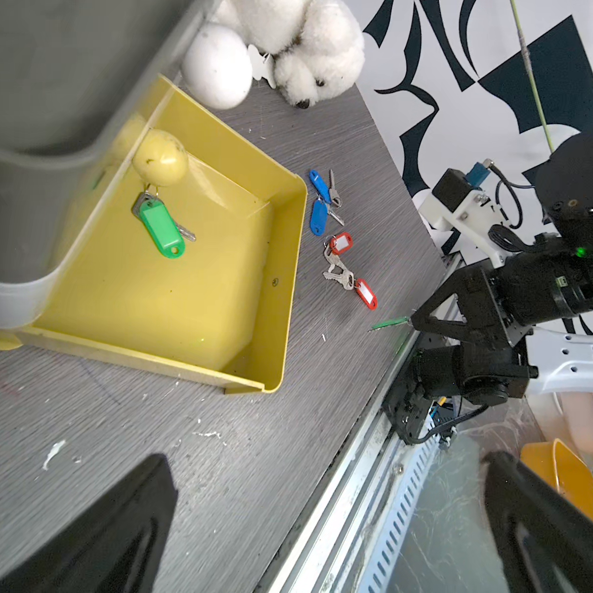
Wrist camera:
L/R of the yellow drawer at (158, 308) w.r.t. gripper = Left
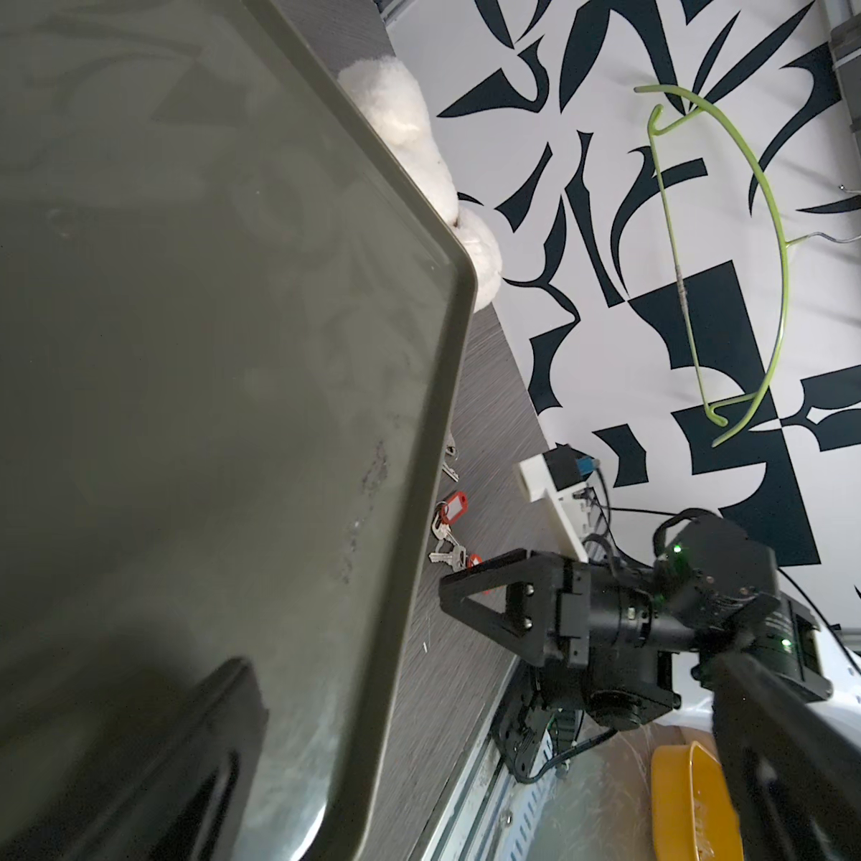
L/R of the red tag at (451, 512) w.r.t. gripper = Left
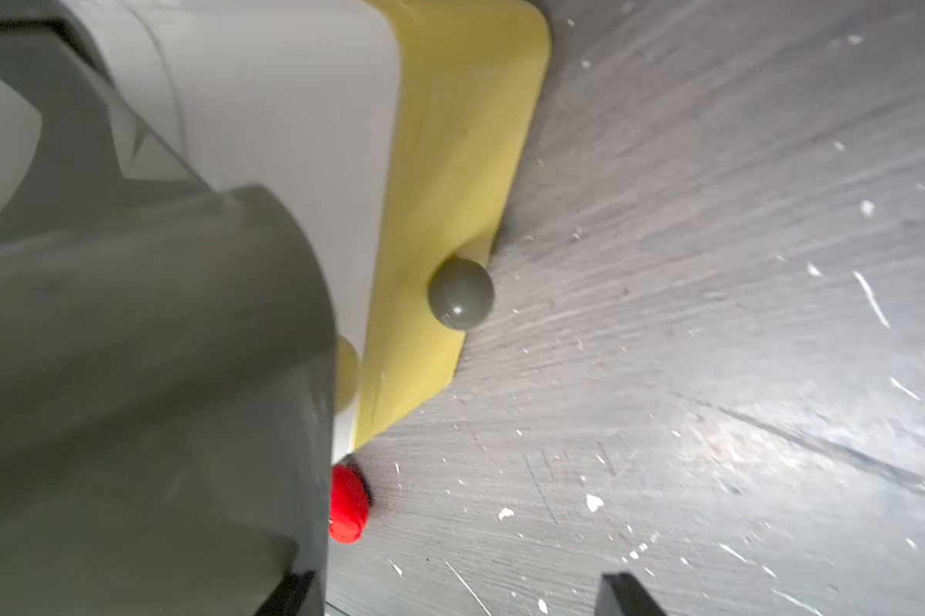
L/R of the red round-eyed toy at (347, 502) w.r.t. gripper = Left
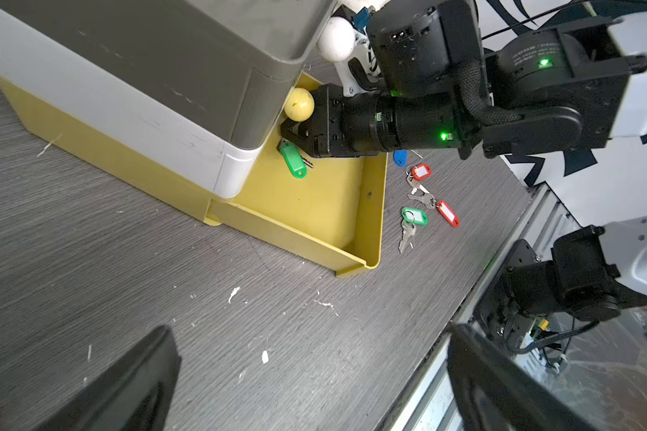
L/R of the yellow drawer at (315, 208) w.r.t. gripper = Right
